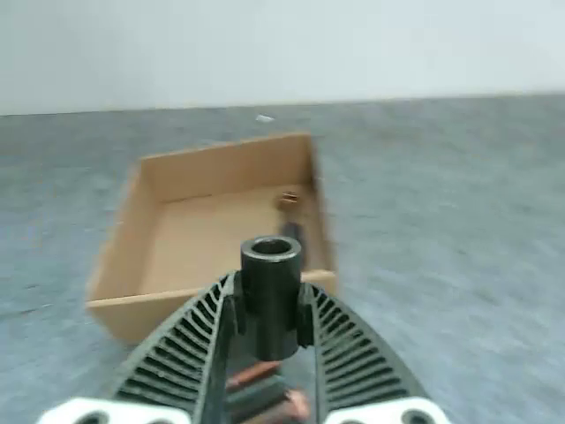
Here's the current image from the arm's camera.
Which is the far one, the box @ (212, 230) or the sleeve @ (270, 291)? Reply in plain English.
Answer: Between the box @ (212, 230) and the sleeve @ (270, 291), the one lying at greater depth is the box.
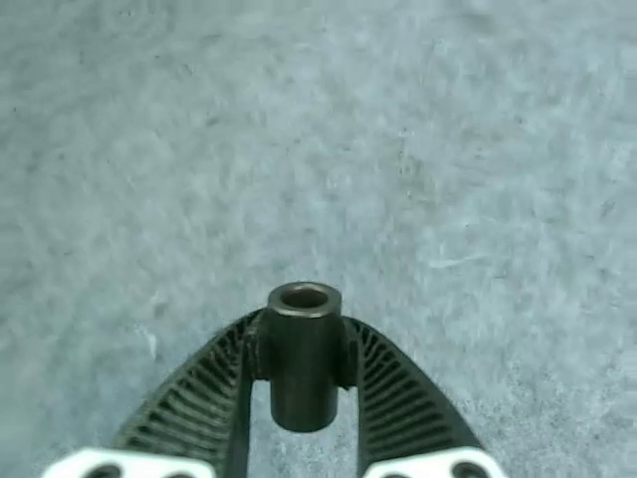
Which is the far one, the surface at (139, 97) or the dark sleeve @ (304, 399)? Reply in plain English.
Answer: Between the surface at (139, 97) and the dark sleeve @ (304, 399), the one lying at greater depth is the surface at (139, 97).
